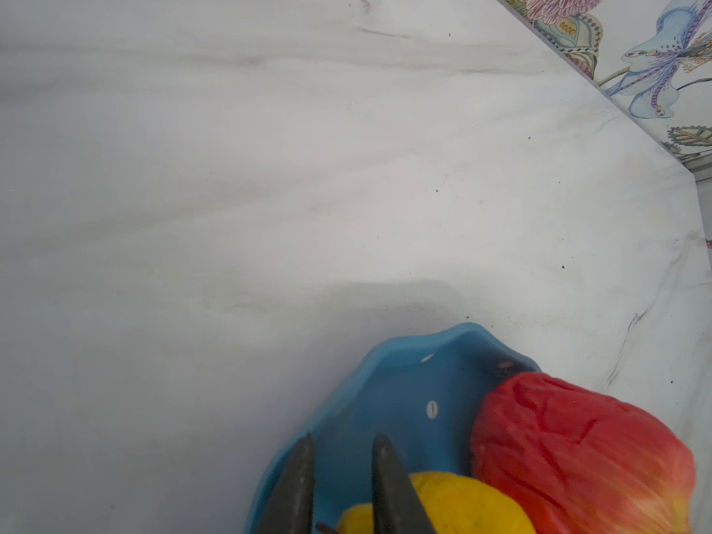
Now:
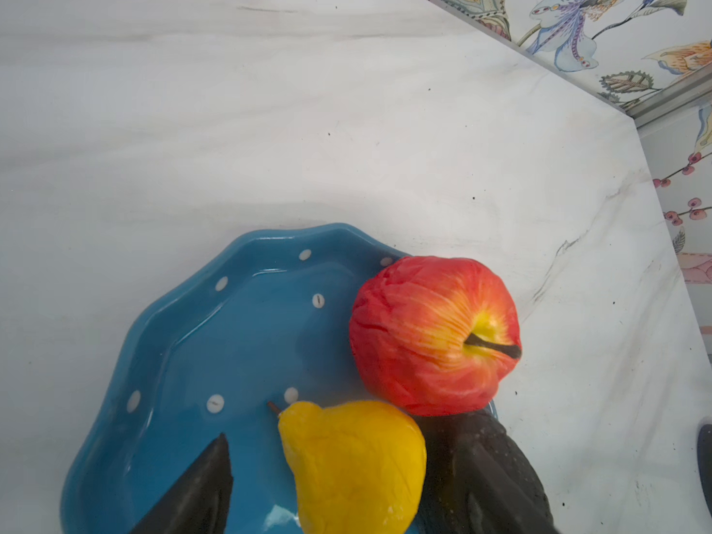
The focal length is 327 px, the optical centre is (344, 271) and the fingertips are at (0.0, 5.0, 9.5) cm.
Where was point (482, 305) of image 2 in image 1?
[678, 492]
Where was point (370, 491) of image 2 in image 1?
out of view
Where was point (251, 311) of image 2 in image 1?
[368, 428]
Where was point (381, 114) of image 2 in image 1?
[485, 167]
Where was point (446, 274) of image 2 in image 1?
[640, 447]
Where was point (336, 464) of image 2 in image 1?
out of view
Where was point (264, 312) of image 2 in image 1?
[380, 428]
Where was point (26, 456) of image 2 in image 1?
out of view
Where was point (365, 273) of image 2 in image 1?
[478, 373]
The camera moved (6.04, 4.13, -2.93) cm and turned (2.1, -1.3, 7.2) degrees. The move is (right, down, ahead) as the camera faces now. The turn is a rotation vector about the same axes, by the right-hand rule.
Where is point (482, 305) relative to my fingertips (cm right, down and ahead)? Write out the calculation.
Same point in image 1: (678, 492)
Lens distortion: small
Corrected for the turn = (678, 492) rotated by (-2.1, 1.3, -7.2) degrees = (729, 469)
Parallax in x = 729 - 482 = 247 px
Pixels from centre = 729 - 344 = 385 px
Depth = (focal length * move right - pixels from centre * move ahead) / parallax = (327 * 6.04 - 385 * (-2.93)) / 247 = (1975.08 - (-1128.05)) / 247 = 3103.13 / 247 = 12.6 cm
Right of the camera = (x - centre x) * depth / focal length = (482 - 344) * 12.6 / 327 = 5.3 cm
Down from the camera = (y - centre y) * depth / focal length = (305 - 271) * 12.6 / 327 = 1.3 cm
From the fingertips = (right, down, depth) - fingertips = (5.3, 1.3, 12.6) - (0.0, 5.0, 9.5) = (5.3, -3.7, 3.1) cm
Would the fingertips close on that exact spot? no
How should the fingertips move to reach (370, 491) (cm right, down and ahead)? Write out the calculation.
Same point in image 1: out of view, so can't triangulate
Estimated depth: about 10.5 cm
Right of the camera: about 0.8 cm
Down from the camera: about 6.6 cm
From the fingertips = (right, down, depth) - fingertips = (0.8, 6.6, 10.5) - (0.0, 5.0, 9.5) = (0.8, 1.6, 1.0) cm
Would the fingertips close on that exact spot? no
